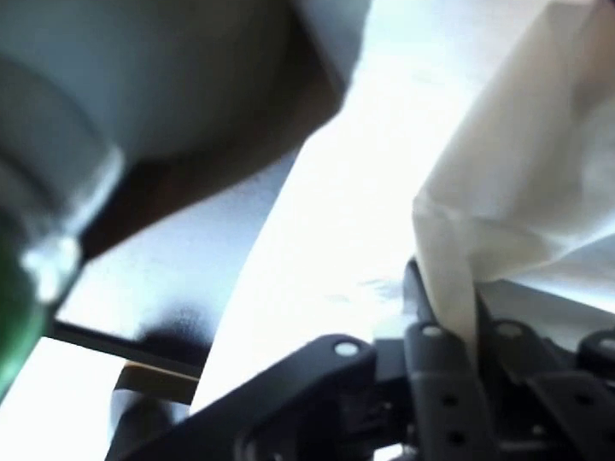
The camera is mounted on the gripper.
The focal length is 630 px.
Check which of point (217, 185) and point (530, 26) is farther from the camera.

Point (530, 26)

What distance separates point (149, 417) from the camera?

12.4 inches

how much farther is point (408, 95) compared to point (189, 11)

3.2 inches

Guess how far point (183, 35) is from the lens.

3.1 inches

